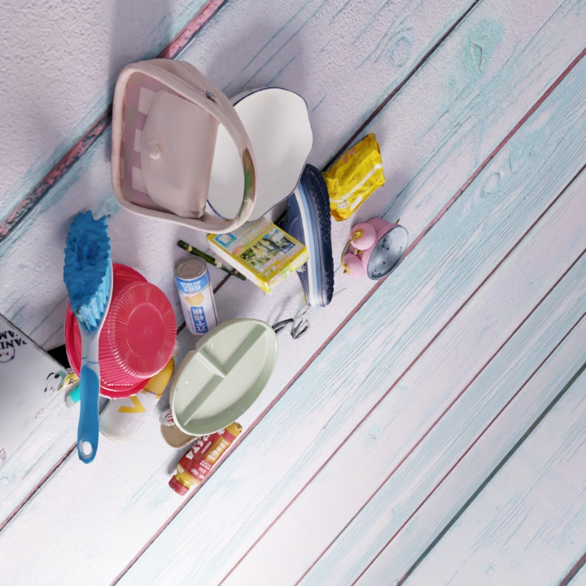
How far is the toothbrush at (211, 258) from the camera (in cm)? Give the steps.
Edge pixels: (177, 241), (246, 279)
Physical span parallel to the image plane ≈ 12.6 cm
Span in pixels = sqrt((246 - 177)^2 + (279 - 241)^2) = 79 px
Focal length ≈ 750 px
Distance from the camera = focal length * physical span / span in pixels = 750 * 12.6 / 79 = 119.6 cm
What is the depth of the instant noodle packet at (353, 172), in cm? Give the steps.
Edge pixels: (373, 133), (336, 220)
Physical span parallel to the image plane ≈ 16.3 cm
Span in pixels = sqrt((373 - 336)^2 + (220 - 133)^2) = 95 px
Distance from the camera = focal length * physical span / span in pixels = 750 * 16.3 / 95 = 128.7 cm
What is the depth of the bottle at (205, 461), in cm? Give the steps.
Edge pixels: (235, 422), (178, 494)
Physical span parallel to the image plane ≈ 17.6 cm
Span in pixels = sqrt((235 - 178)^2 + (494 - 422)^2) = 92 px
Distance from the camera = focal length * physical span / span in pixels = 750 * 17.6 / 92 = 143.5 cm
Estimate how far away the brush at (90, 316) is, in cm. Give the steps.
Edge pixels: (88, 211), (88, 463)
Physical span parallel to the image plane ≈ 31.4 cm
Span in pixels = 463 - 211 = 252 px
Distance from the camera = focal length * physical span / span in pixels = 750 * 31.4 / 252 = 93.5 cm
